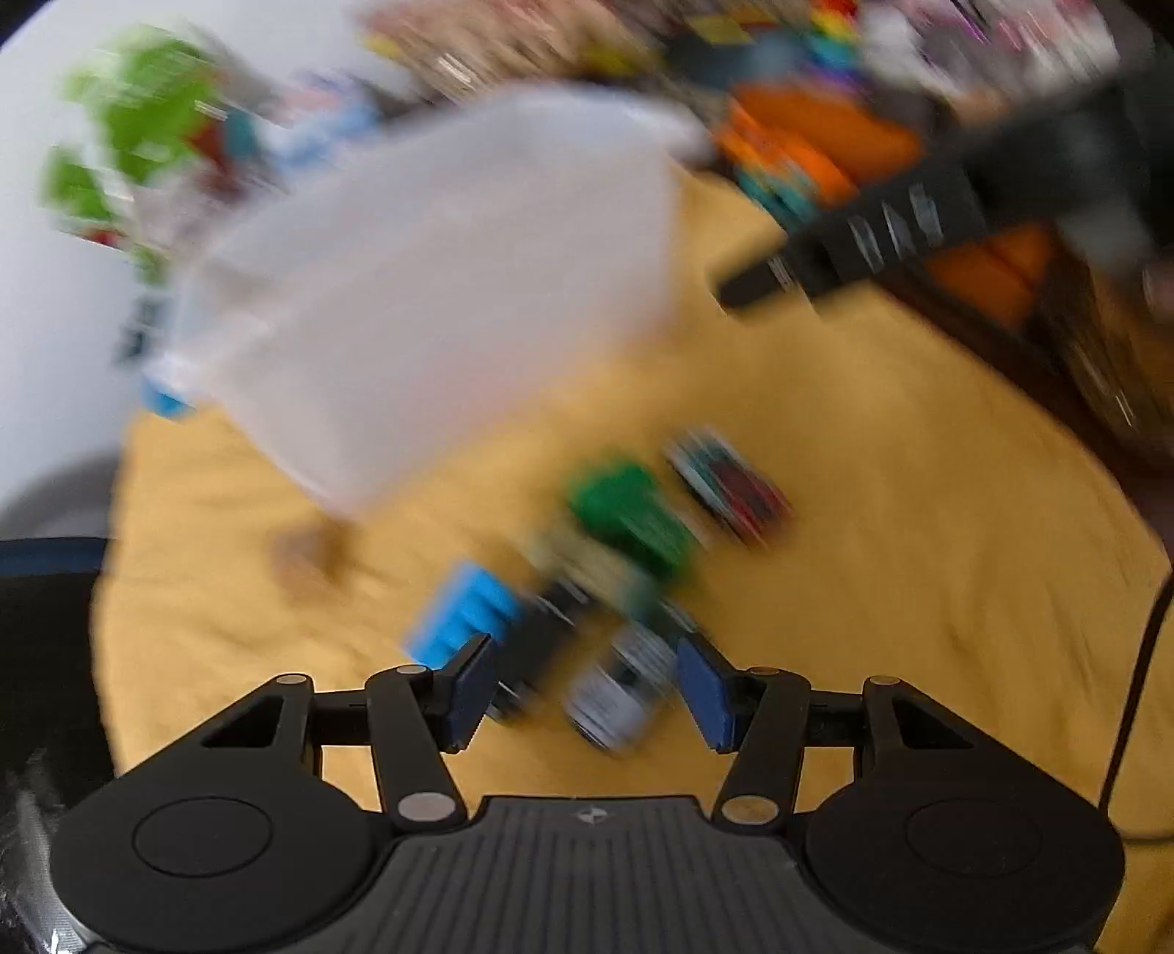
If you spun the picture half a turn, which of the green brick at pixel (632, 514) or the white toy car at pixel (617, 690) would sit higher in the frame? The white toy car.
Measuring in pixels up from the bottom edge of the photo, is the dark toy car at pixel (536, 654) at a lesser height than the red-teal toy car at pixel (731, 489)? Yes.
